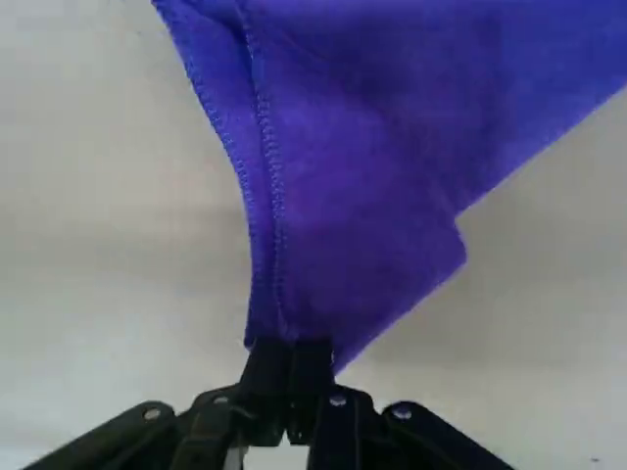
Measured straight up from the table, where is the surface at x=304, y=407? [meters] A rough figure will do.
0.13 m.

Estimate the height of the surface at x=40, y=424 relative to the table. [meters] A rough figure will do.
0.00 m.

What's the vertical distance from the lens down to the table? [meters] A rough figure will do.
0.19 m.

